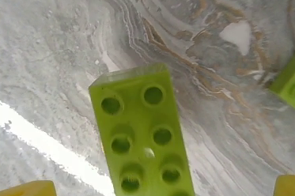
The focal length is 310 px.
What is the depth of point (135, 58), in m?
0.19
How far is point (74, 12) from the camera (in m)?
0.19
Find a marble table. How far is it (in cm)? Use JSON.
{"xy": [2, 28], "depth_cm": 18.6}
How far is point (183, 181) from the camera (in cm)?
12.2
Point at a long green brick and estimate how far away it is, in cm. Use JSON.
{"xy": [143, 146], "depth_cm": 11.9}
